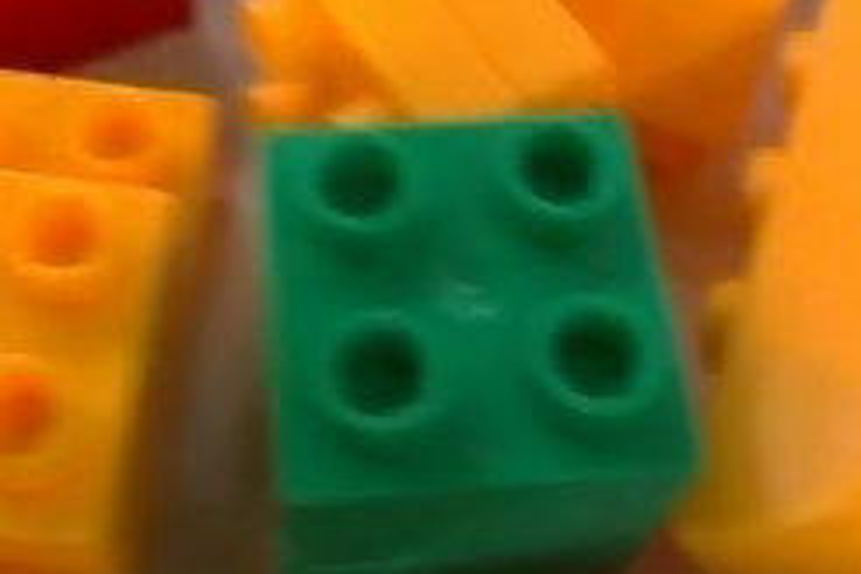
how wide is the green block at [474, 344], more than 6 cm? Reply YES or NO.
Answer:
NO
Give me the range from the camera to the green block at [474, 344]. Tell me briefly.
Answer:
Maybe 10 cm.
